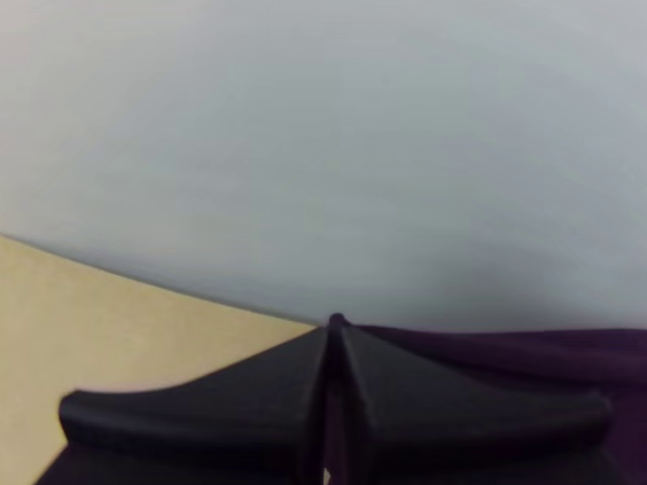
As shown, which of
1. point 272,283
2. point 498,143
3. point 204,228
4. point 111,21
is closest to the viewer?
point 111,21

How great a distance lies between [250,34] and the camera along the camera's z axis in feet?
0.553

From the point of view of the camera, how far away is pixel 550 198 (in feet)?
0.752

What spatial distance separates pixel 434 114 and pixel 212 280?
0.682 feet

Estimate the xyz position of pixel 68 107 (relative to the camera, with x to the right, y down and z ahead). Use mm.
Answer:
(-157, -82, 196)

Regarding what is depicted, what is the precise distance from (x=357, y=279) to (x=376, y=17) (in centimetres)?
18.8

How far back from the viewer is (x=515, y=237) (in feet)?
0.842

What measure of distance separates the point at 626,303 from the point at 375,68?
334 mm

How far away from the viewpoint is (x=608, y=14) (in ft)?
0.450

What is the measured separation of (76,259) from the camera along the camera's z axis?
301 mm

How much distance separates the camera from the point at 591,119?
184 millimetres

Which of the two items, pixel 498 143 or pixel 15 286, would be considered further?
pixel 15 286

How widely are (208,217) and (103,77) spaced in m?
0.115

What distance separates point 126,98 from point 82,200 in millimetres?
102

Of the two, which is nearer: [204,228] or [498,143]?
[498,143]

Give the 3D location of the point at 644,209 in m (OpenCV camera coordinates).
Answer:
(0.241, -0.024, 0.225)

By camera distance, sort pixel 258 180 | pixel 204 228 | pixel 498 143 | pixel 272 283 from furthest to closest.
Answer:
pixel 272 283, pixel 204 228, pixel 258 180, pixel 498 143

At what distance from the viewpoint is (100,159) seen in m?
0.225

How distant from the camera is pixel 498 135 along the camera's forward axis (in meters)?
0.201

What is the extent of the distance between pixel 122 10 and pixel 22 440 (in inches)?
10.73

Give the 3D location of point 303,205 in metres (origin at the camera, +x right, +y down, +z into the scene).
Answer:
(-0.013, -0.023, 0.246)

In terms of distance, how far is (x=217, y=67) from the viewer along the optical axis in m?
0.181

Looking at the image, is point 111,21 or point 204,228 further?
point 204,228
